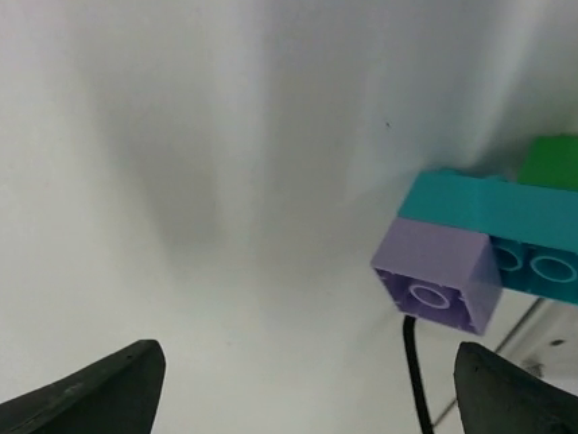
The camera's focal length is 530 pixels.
- For the light purple brick near (438,272) to be kept by the crop, which half of the frame should be trimmed off, left or right?
- Left.
- The light purple brick near (438,272) sits toward which compass direction, west or east, if this photo was taken with the camera level and looking south?
- West.
